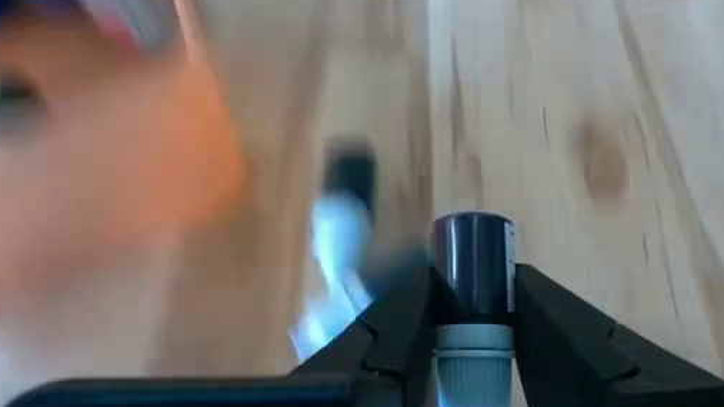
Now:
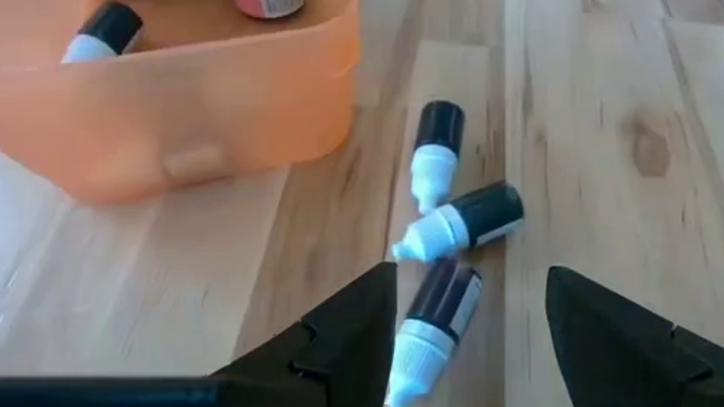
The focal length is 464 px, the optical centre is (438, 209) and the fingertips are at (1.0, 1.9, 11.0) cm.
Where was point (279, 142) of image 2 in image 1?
[159, 209]
